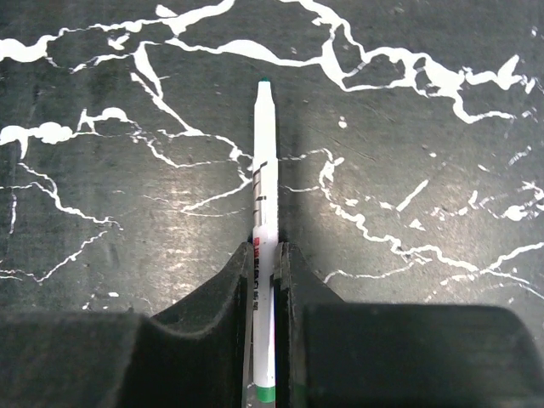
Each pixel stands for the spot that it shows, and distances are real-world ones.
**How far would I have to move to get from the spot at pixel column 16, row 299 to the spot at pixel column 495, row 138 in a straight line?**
0.21 m

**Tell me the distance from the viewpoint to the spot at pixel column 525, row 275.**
0.15 m

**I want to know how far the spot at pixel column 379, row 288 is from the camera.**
0.15 m

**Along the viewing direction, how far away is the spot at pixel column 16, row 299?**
0.16 m

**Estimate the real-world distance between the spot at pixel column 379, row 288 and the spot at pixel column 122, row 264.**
0.11 m

